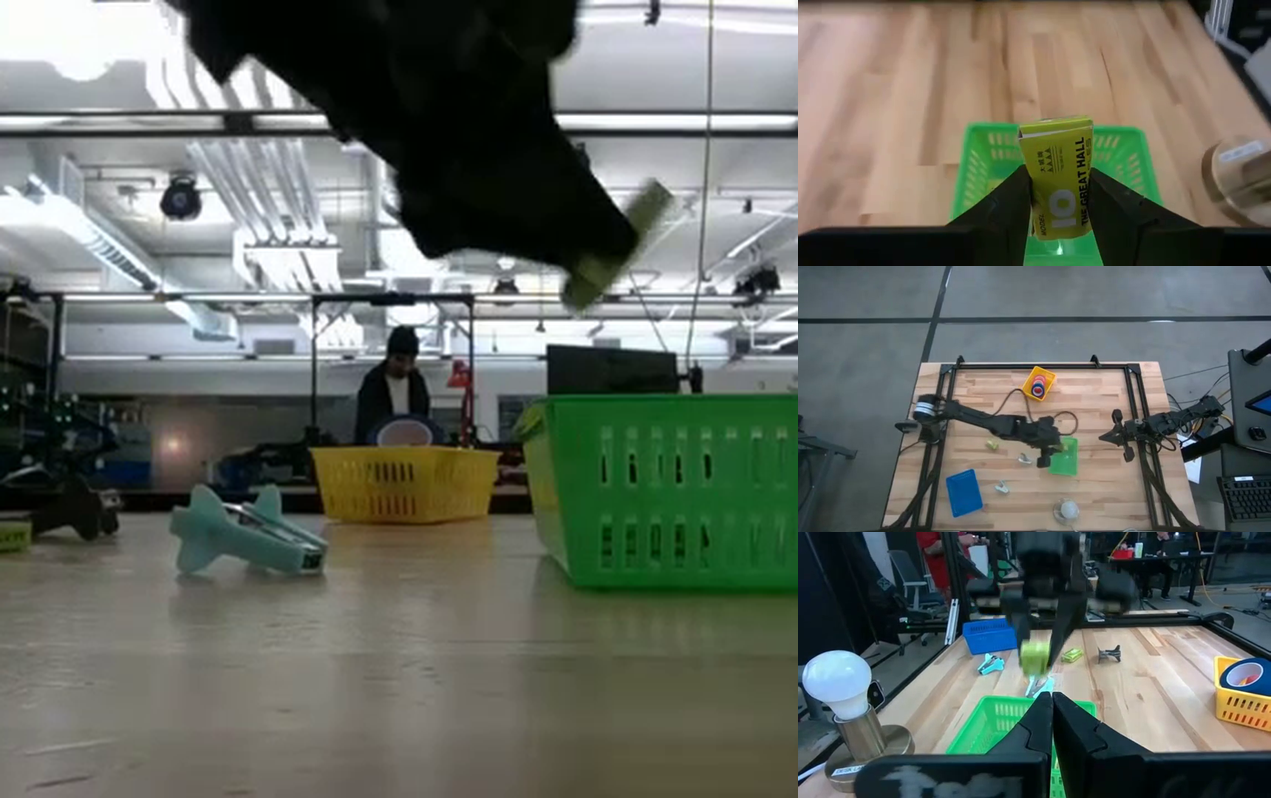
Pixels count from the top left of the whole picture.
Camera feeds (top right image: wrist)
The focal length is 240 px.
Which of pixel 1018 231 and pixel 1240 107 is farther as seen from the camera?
pixel 1240 107

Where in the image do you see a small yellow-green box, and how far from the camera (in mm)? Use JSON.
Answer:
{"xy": [1058, 177], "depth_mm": 94}

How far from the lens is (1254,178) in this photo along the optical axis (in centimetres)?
22.9

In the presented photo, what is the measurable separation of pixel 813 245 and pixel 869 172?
0.285 metres

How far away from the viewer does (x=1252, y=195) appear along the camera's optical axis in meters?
0.237

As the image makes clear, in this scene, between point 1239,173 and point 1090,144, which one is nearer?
point 1090,144

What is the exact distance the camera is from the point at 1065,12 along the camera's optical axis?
0.467 meters

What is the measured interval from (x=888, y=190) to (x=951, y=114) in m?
0.119

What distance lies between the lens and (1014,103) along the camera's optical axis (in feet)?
1.122

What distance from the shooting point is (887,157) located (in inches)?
11.12

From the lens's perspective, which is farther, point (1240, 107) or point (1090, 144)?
point (1240, 107)

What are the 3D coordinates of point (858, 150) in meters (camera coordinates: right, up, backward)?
(-0.215, -0.018, -0.286)

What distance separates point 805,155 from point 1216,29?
68.6cm

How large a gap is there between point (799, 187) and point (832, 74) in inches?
7.09

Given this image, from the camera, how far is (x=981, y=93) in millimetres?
348

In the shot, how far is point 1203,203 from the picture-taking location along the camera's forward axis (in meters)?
0.269

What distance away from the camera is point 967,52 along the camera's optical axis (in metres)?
0.395

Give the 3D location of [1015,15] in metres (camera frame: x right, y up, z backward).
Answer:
(-0.041, 0.227, -0.453)
